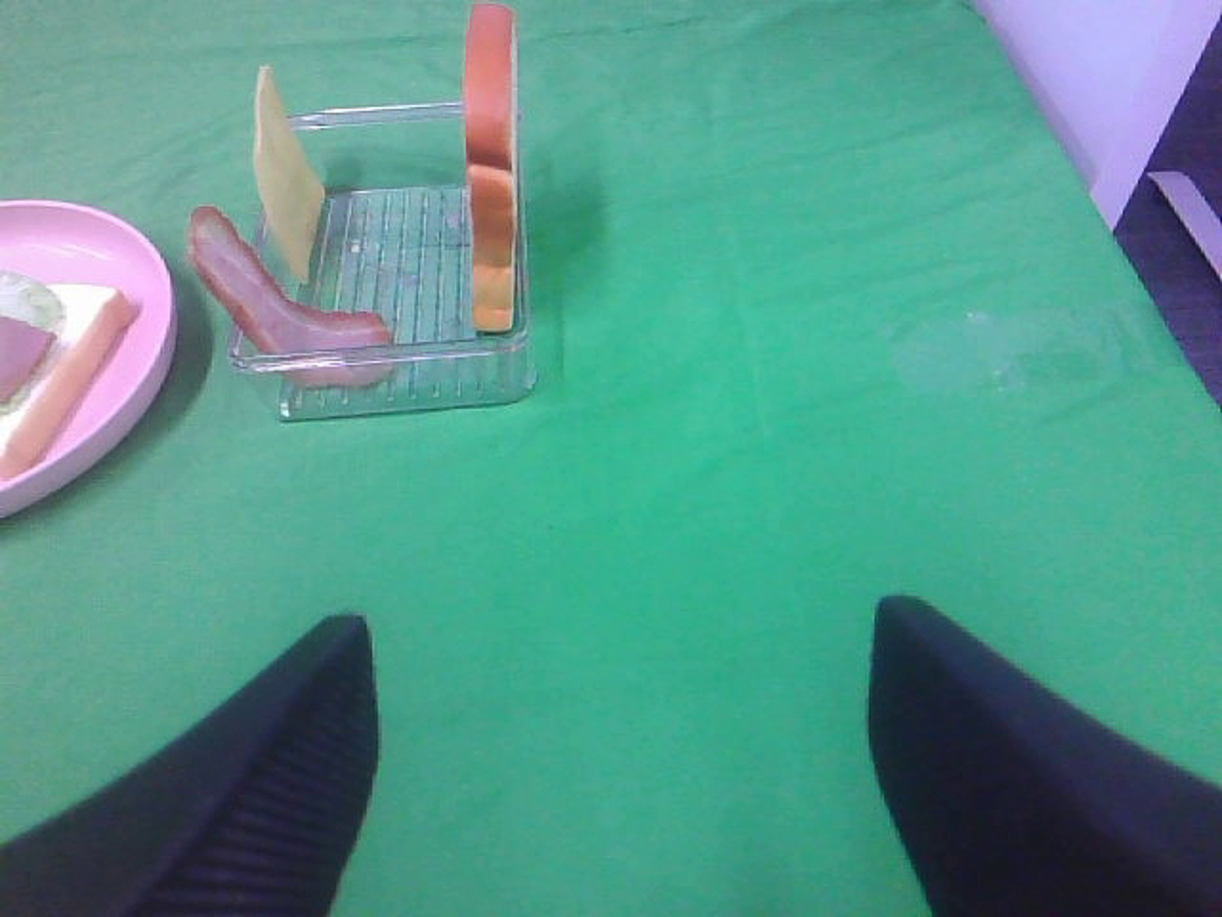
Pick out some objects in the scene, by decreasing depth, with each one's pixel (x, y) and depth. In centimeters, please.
- gray wire dish rack: [401, 255], 52.9 cm
- pink plate: [44, 241], 52.1 cm
- peach rectangular bar: [69, 379], 45.8 cm
- peach rectangular bar: [491, 54], 41.0 cm

